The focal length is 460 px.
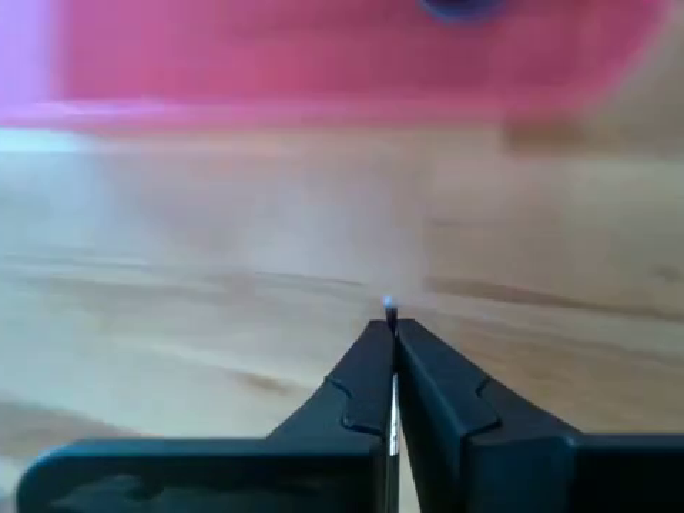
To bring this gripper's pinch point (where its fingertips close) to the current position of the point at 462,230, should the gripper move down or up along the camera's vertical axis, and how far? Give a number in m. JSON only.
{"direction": "up", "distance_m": 0.027}

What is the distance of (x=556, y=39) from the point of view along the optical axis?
0.137m

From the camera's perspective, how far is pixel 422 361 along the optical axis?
80mm

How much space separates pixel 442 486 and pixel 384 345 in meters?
0.027

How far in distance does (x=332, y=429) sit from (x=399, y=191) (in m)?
0.115

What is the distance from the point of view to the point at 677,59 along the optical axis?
125 millimetres

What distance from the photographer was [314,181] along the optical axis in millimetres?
175

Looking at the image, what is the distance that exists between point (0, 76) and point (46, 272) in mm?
105

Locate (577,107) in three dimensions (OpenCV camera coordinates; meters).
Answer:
(0.071, -0.045, 0.137)

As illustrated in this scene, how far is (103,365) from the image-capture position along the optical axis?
0.233 metres

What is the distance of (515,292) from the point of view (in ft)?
0.490

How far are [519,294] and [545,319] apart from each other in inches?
0.44

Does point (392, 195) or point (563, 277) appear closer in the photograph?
point (563, 277)

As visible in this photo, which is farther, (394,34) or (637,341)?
(394,34)

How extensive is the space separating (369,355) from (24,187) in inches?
9.49

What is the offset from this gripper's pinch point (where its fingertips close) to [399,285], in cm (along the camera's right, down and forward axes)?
(0.7, -0.8, 5.6)

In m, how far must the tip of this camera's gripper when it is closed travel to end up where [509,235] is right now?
0.062

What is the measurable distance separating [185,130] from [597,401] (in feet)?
0.607

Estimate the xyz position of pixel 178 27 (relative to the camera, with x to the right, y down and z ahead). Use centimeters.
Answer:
(-6.8, -9.6, 19.4)

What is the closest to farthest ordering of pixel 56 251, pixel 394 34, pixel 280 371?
1. pixel 394 34
2. pixel 280 371
3. pixel 56 251

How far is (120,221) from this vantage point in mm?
218

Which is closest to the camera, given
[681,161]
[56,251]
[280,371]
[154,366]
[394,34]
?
[681,161]

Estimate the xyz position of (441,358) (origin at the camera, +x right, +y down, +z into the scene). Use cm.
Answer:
(1.7, 1.8, 8.1)

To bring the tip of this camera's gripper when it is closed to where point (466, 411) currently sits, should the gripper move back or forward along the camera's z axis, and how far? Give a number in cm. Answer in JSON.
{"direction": "back", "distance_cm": 4.6}

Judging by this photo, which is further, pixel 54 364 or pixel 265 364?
pixel 54 364

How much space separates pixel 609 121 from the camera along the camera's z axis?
13.3cm

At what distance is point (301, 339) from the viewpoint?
18.4cm
